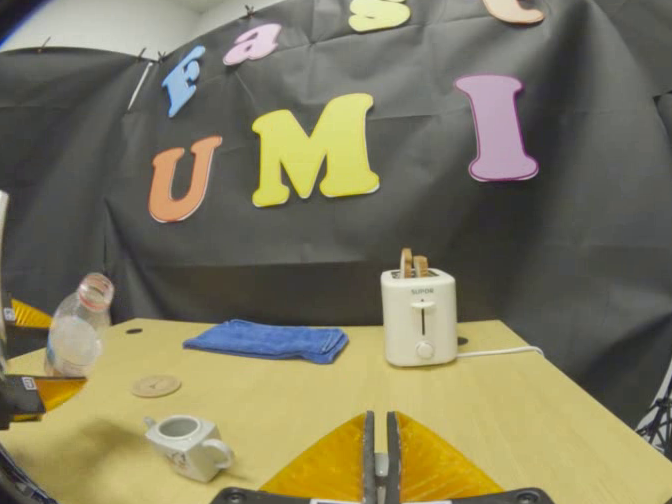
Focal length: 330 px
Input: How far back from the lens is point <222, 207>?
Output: 908 millimetres.
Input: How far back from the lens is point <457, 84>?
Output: 628 millimetres.
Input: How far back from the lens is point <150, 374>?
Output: 492 millimetres.
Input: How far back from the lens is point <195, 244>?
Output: 924 millimetres.
